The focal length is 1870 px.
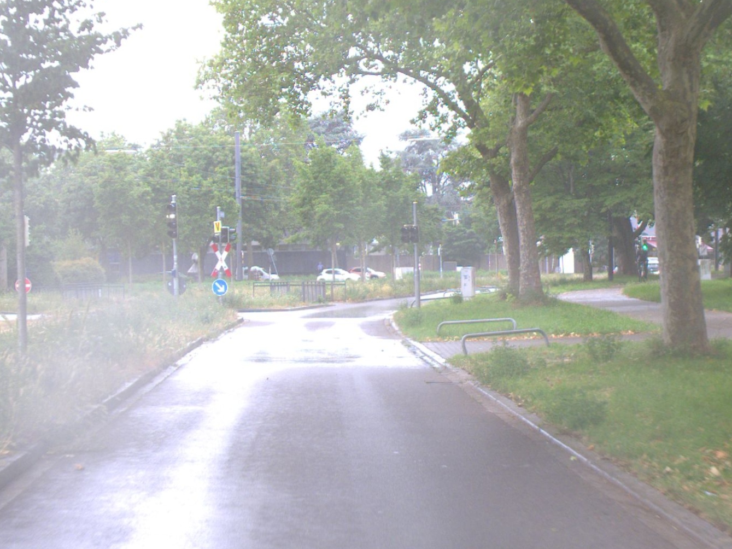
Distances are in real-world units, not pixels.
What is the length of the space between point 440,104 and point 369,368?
29.0 m

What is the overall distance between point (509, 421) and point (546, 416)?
1.44 ft

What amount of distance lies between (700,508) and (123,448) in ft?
18.2

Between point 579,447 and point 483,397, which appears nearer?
point 579,447

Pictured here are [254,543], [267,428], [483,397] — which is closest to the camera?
[254,543]

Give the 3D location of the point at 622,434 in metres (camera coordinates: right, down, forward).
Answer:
(2.16, 1.34, 15.84)

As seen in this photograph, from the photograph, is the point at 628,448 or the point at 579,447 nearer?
the point at 628,448

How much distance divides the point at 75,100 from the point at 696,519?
10.4m

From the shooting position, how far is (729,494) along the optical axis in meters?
12.2

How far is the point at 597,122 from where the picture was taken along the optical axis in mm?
56509

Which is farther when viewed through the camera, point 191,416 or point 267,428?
point 191,416

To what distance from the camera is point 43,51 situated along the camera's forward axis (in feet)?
64.9

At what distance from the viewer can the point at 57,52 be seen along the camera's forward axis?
66.9 ft

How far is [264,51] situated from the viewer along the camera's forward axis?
171 ft

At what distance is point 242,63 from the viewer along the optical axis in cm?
5210

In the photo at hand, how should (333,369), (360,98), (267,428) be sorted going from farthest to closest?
1. (360,98)
2. (333,369)
3. (267,428)

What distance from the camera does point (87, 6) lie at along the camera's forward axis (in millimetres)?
20562

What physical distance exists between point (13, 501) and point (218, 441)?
4.28 meters

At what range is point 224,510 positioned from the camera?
11.7 metres

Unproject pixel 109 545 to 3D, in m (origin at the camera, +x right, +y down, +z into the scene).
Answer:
(-1.40, 1.47, 10.14)

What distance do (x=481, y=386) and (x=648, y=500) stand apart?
11.6 metres

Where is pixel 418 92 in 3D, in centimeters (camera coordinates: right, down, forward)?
(158, -546, 5672)

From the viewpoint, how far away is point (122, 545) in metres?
10.3
